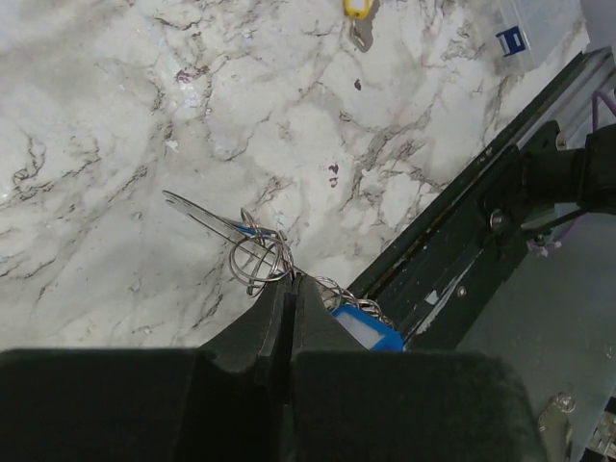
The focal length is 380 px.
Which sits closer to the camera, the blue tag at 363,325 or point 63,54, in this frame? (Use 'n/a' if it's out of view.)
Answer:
Should be the blue tag at 363,325.
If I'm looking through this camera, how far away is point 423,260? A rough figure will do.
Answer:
39 cm, roughly.
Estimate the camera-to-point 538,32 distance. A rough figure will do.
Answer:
Roughly 41 cm.
